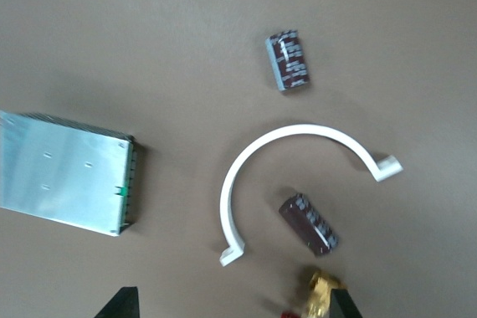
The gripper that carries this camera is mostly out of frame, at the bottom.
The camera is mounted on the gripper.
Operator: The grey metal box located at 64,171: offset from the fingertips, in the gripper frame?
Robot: 17.4 centimeters left, 6.0 centimeters up and 15.2 centimeters forward
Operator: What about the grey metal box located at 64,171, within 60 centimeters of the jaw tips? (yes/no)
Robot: yes
